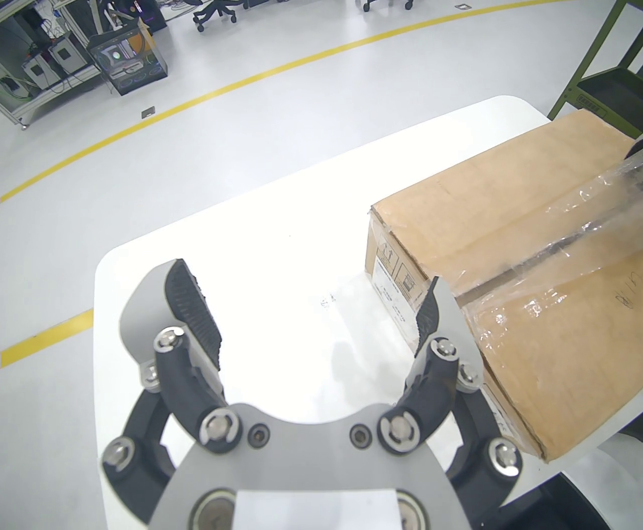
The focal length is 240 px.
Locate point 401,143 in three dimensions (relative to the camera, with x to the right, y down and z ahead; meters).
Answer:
(0.184, -0.257, 0.489)

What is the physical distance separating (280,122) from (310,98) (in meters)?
0.302

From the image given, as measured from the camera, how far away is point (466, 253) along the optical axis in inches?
8.21

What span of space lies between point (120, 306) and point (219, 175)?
120.5 cm

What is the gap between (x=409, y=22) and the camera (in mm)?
1963

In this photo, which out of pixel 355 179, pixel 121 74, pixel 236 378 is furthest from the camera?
pixel 121 74

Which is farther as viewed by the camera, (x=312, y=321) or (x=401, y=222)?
(x=312, y=321)

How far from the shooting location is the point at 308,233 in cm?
43.4

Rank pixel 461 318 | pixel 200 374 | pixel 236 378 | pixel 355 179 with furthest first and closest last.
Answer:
pixel 355 179
pixel 236 378
pixel 461 318
pixel 200 374

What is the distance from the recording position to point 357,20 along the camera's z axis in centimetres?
207.8

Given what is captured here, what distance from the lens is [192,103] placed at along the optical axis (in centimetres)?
181.6

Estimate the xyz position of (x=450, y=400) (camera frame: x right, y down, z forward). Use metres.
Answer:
(0.041, 0.040, 0.069)

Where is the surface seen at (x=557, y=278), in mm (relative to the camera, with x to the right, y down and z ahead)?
(204, 10, 186)

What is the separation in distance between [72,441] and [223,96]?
7.465 ft

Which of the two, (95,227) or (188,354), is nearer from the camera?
(188,354)

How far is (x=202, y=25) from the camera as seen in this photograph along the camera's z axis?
96.51 inches

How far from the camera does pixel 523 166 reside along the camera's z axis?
0.775 ft

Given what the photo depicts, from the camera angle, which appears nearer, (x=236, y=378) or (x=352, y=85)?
(x=236, y=378)

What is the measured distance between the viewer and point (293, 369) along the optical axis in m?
0.344

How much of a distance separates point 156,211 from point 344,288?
1.437m

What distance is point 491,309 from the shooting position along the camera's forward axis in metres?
0.190

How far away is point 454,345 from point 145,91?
9.766 ft

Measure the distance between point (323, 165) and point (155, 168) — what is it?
5.099 feet
